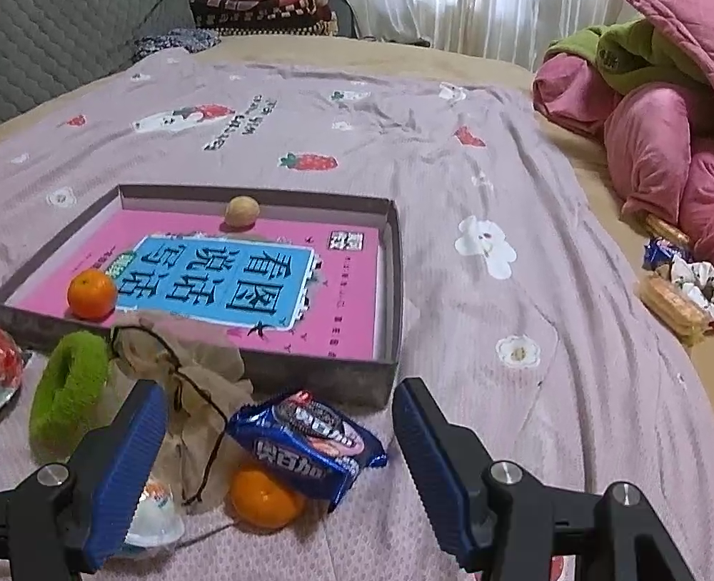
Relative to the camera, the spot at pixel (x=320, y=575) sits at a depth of 18cm.
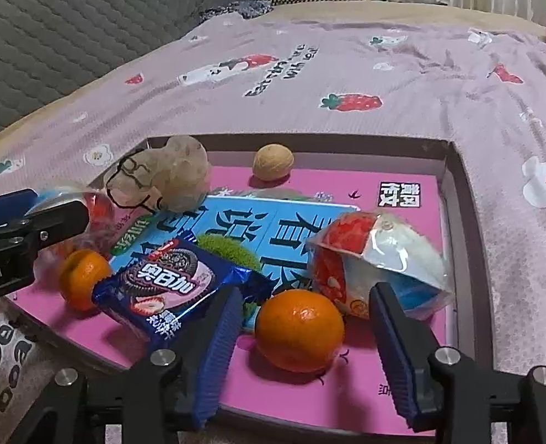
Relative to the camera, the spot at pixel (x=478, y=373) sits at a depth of 6cm.
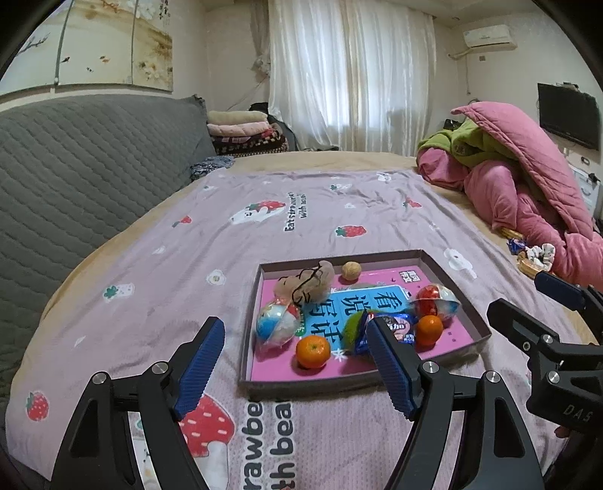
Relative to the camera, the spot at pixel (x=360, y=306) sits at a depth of 33cm.
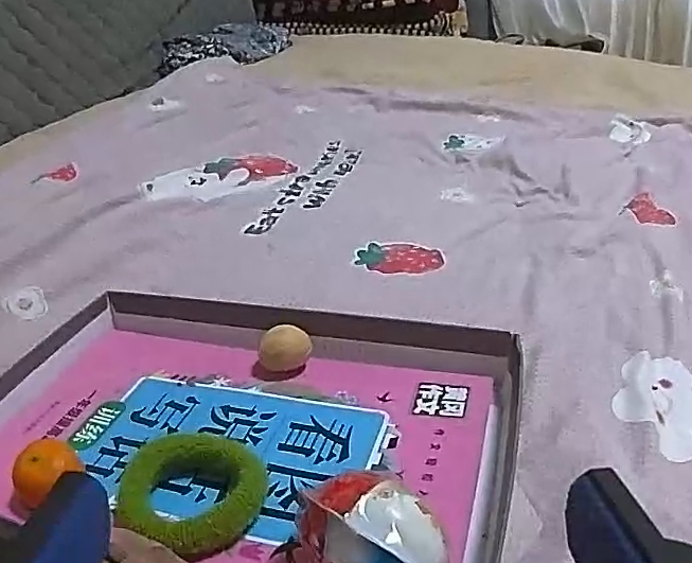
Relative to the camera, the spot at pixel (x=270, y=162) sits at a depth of 77cm.
